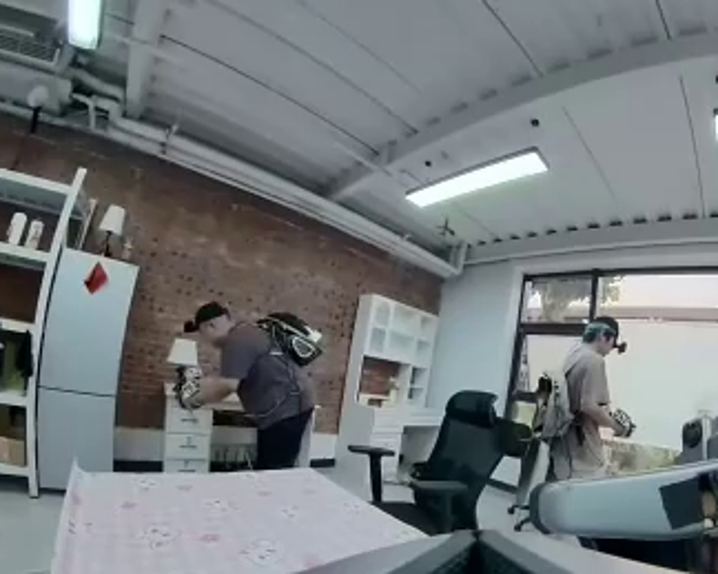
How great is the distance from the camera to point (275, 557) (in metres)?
0.492

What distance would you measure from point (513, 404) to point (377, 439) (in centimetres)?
166.3

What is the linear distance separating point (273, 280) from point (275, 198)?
0.744m

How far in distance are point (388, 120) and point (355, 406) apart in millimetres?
2538

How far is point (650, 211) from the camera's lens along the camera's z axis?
2.242 meters

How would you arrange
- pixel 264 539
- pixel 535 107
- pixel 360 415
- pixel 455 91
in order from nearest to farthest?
pixel 264 539 < pixel 535 107 < pixel 455 91 < pixel 360 415

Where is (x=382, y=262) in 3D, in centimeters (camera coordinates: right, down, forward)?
(26.4, -28.9, 402.8)

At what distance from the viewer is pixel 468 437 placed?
142.9 centimetres

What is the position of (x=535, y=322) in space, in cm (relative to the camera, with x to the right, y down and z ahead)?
(200.3, 34.8, 348.6)

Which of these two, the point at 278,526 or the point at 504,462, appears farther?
the point at 504,462

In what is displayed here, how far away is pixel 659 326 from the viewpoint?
2317mm

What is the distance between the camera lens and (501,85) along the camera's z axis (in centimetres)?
182.9

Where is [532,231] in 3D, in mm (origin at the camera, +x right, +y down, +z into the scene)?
(1831, -682, 3362)

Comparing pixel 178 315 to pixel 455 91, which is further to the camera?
pixel 178 315

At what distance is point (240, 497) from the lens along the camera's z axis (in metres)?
0.745

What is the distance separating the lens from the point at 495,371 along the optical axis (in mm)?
3473

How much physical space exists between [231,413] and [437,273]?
2.910 m

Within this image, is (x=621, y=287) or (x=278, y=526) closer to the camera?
(x=278, y=526)

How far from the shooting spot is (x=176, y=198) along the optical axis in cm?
293.3

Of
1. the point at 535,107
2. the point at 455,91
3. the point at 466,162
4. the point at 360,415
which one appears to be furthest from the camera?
the point at 360,415

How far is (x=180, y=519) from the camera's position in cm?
58.6

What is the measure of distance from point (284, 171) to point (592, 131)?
275.6 cm

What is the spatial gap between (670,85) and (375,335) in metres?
3.201
